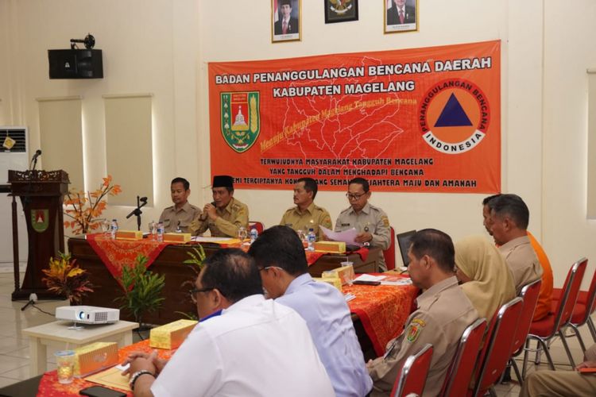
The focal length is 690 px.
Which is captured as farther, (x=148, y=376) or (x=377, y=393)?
(x=377, y=393)

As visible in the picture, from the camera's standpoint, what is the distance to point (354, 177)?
7664 millimetres

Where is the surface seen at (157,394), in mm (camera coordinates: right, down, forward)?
(-382, 534, 1877)

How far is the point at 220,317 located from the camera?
1.94 meters

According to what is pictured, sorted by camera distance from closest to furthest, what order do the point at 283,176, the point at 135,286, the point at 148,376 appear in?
the point at 148,376 < the point at 135,286 < the point at 283,176

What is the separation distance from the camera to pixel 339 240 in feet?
17.6

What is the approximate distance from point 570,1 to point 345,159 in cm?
277

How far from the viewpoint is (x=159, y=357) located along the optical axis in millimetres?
2600

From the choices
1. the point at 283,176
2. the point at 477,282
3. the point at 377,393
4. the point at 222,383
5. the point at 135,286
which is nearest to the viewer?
the point at 222,383

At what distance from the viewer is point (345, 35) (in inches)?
300

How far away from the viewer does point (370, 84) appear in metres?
7.51

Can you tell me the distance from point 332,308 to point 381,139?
5.01 meters

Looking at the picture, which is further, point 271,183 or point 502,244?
point 271,183

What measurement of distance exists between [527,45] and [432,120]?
1.18 metres

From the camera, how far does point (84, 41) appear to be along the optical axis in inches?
358

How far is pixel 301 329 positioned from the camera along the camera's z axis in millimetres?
2102

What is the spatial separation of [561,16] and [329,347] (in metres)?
5.23

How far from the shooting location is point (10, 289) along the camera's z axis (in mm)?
7965

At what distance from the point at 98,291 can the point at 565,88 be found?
4.81 m

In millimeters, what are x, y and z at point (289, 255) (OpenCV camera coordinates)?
(-33, 227, 2752)

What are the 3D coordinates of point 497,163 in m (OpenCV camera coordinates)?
(2.01, -0.35, 6.95)

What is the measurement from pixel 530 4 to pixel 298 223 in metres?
3.10

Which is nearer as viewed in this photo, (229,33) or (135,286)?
(135,286)
